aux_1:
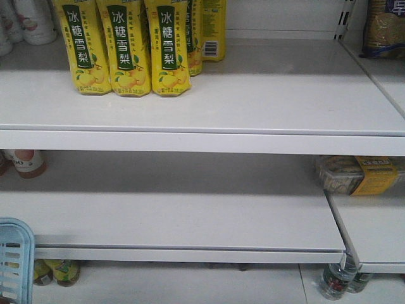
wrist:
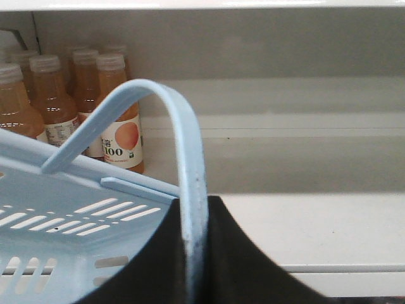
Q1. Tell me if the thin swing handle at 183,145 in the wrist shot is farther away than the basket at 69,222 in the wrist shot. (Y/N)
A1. N

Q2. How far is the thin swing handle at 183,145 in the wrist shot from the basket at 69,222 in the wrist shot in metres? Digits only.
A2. 0.192

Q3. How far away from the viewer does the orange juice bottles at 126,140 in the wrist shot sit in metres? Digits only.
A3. 0.495

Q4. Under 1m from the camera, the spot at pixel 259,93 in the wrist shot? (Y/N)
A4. Y

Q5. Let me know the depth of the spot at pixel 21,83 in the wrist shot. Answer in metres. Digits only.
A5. 0.436

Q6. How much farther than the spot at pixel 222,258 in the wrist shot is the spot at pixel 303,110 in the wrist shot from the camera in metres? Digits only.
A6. 0.571

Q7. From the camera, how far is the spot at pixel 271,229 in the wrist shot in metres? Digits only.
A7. 0.416

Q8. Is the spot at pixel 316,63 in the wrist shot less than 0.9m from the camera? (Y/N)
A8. Y

